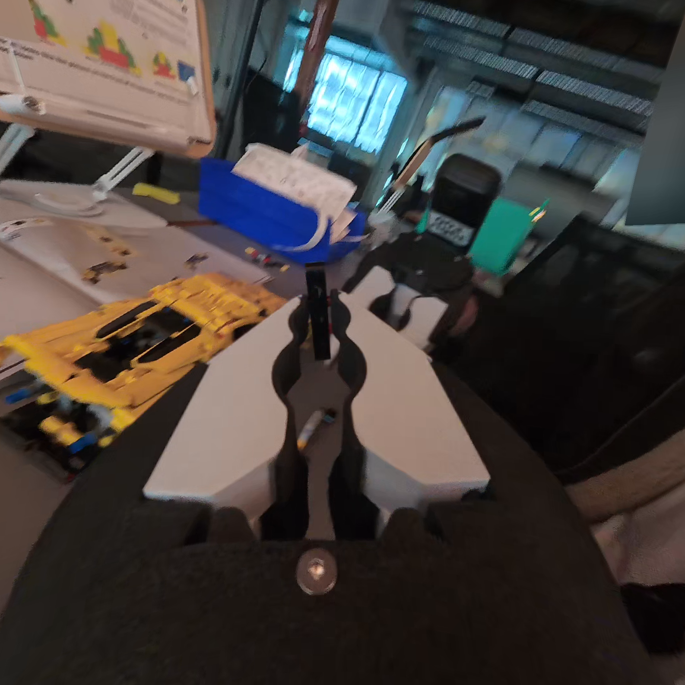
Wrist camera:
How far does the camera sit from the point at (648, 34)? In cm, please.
roughly 382.5 centimeters

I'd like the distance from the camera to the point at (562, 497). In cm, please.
roughly 6.7 centimeters

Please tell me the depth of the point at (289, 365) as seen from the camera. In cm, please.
roughly 9.9 centimeters

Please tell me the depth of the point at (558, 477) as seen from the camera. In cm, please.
roughly 33.6 centimeters

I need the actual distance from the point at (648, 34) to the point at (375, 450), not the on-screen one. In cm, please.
roughly 602.5 centimeters

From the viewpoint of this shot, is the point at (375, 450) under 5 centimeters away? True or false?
false

